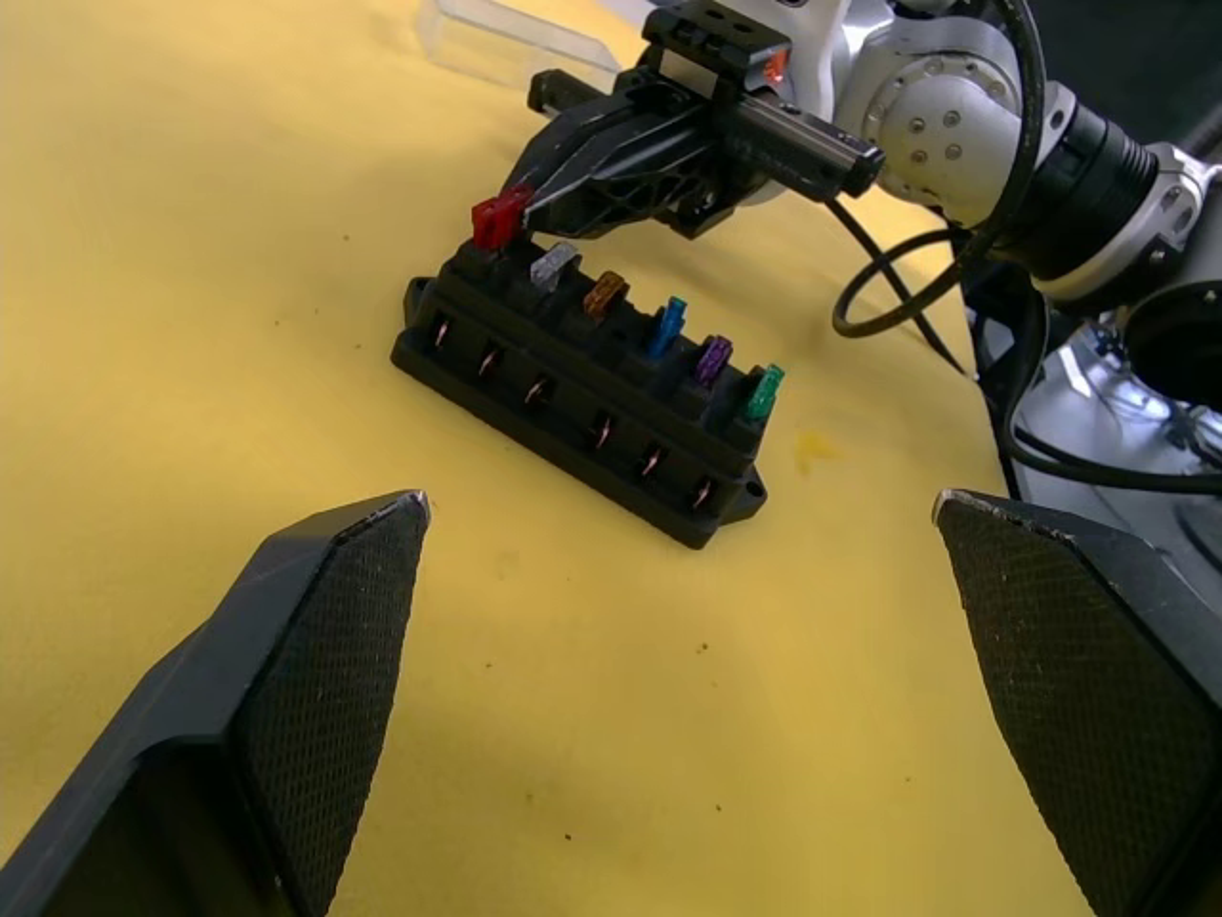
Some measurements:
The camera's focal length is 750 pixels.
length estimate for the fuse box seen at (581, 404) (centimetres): 9
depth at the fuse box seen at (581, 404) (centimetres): 19
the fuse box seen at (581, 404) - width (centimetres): 5
